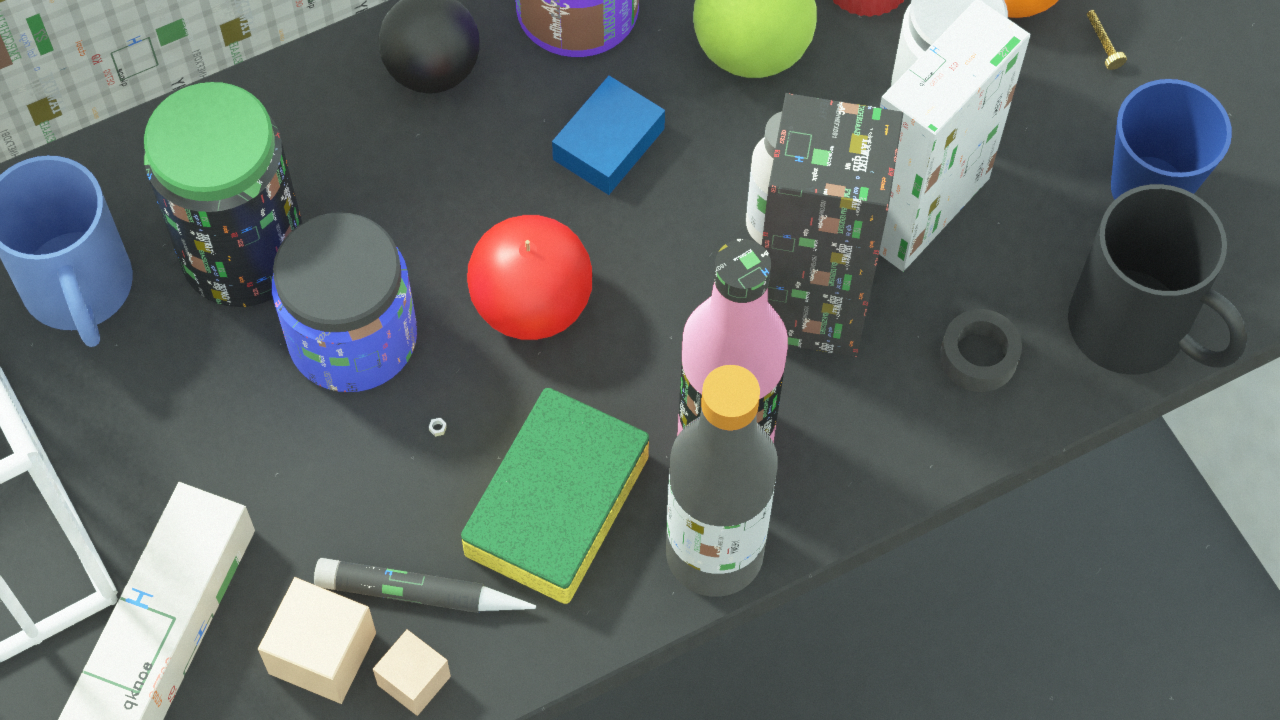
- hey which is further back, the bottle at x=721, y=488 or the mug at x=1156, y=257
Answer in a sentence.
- Between the bottle at x=721, y=488 and the mug at x=1156, y=257, the more distant from the lens is the mug.
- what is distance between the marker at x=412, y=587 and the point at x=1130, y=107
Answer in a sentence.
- The distance separating the marker at x=412, y=587 and the point at x=1130, y=107 is roughly 0.55 m.
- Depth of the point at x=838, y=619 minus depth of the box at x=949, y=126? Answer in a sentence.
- The depth gap between the box at x=949, y=126 and the farther point at x=838, y=619 is 0.93 m.
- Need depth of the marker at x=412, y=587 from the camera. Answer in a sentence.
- Measured from the camera, the marker at x=412, y=587 is 1.38 m away.
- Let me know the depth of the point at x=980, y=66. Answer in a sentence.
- From the lens, the point at x=980, y=66 is about 1.36 m away.
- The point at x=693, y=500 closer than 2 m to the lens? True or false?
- True
